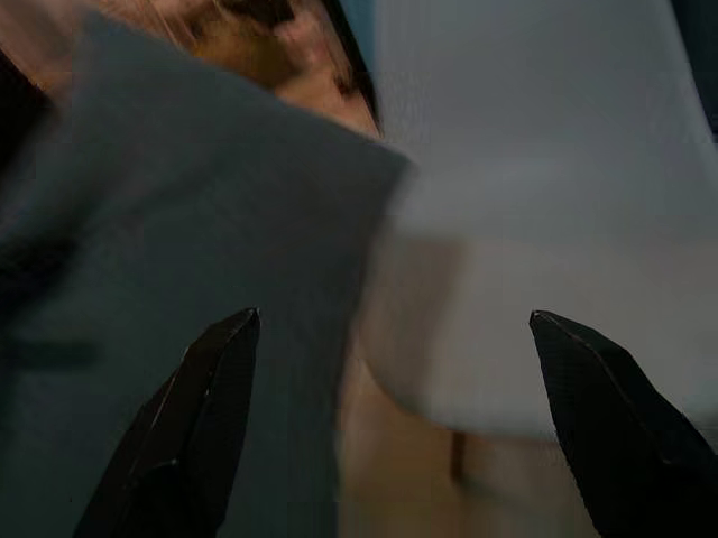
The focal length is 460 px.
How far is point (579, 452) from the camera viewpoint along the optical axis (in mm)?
90

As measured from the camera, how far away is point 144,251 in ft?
0.796

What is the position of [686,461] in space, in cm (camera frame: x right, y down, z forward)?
(4.7, 2.9, 6.5)

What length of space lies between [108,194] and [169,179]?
3.4cm

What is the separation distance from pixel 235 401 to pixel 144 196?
0.201 meters

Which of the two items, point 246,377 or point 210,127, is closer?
point 246,377

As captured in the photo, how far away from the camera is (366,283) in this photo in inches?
13.16

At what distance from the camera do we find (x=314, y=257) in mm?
304

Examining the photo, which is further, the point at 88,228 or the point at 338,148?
the point at 338,148

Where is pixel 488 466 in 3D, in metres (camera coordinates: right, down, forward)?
(0.226, 0.354, 0.787)

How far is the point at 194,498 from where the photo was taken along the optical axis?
71 millimetres

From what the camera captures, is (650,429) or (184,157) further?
(184,157)

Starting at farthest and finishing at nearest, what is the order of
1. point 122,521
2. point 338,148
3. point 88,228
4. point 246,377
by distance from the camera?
1. point 338,148
2. point 88,228
3. point 246,377
4. point 122,521

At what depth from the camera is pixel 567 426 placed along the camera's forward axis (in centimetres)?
9.5

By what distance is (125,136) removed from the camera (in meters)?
0.261

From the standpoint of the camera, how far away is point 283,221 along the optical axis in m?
0.298

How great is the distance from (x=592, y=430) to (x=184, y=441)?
7.2cm

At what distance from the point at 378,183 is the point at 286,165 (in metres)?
0.076

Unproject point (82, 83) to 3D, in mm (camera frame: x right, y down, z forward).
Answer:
(-159, -104, 260)

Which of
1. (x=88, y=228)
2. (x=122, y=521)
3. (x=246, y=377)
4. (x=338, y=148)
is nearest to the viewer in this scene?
(x=122, y=521)

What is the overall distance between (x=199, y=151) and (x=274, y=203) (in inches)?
2.18

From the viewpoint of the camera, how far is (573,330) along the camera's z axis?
0.311 feet

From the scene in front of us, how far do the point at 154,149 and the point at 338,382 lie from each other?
0.601ft
